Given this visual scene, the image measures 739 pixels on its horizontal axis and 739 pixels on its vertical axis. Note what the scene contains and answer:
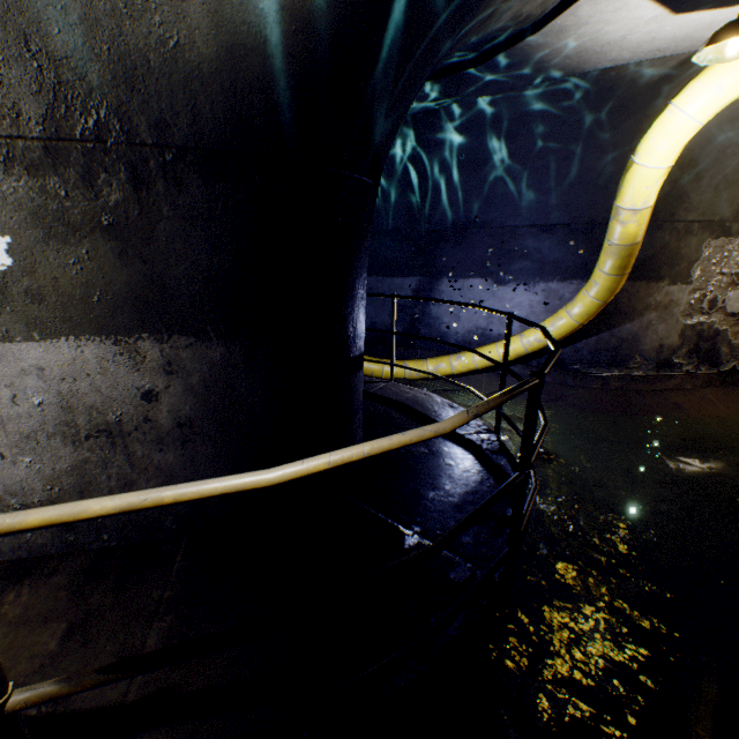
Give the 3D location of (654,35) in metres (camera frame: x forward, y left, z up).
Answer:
(3.51, -2.70, 3.17)

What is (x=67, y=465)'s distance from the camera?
214 centimetres

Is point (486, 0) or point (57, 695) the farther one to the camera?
point (486, 0)

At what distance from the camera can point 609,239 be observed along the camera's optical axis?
4887 millimetres

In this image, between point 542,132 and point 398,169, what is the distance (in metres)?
2.44

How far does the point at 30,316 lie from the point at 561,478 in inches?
201

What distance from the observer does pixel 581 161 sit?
547 centimetres

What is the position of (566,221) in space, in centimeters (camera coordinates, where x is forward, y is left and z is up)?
(609, -325, 245)

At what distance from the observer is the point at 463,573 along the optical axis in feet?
7.05

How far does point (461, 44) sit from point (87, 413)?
12.7 feet

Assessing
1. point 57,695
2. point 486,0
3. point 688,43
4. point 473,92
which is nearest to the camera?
point 57,695

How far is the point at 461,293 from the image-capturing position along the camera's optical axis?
7551 mm

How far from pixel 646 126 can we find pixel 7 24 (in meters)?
6.35

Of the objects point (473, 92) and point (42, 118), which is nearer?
point (42, 118)

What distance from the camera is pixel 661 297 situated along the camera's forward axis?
611 centimetres

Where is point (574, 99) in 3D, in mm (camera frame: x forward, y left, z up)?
(4777, -2650, 3486)

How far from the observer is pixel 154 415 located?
2.15 m

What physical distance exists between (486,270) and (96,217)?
658cm

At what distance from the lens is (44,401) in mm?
2010

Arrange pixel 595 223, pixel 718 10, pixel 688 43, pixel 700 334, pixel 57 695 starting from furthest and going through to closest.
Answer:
pixel 700 334, pixel 595 223, pixel 688 43, pixel 718 10, pixel 57 695

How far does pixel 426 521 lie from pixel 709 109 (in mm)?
4730

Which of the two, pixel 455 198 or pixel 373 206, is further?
pixel 455 198

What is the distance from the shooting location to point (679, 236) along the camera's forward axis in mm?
5754
